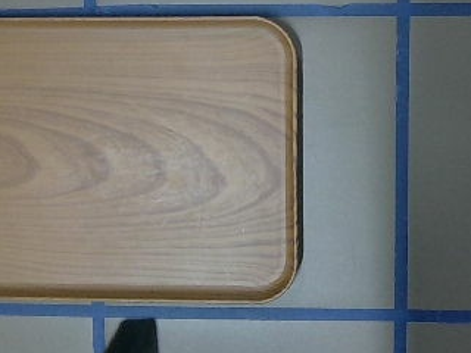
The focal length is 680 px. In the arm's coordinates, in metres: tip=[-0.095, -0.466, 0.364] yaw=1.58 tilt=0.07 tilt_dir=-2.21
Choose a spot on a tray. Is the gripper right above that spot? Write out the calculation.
Tray: at (93, 158)
Where the gripper would land: (349, 130)
Offset right in the picture ≈ -0.201 m
Offset up in the picture ≈ -0.022 m
Picture right, in the arm's axes = (cos(yaw), sin(yaw)) = (cos(1.58), sin(1.58)) = (-0.009, 1.000)
Picture up, in the arm's axes = (-sin(yaw), cos(yaw)) = (-1.000, -0.009)
Move = offset right × picture right + offset up × picture up = -0.201 × (-0.009, 1.000) + (-0.022) × (-1.000, -0.009) = (0.024, -0.201) m
New position = tip + move = (-0.095, -0.466) + (0.024, -0.201) = (-0.071, -0.667) m
Distance to move = √(0.024² + (-0.201)²) = 0.202 m
Lined up (within 0.02 m)? 0.202 ≥ 0.02, so no
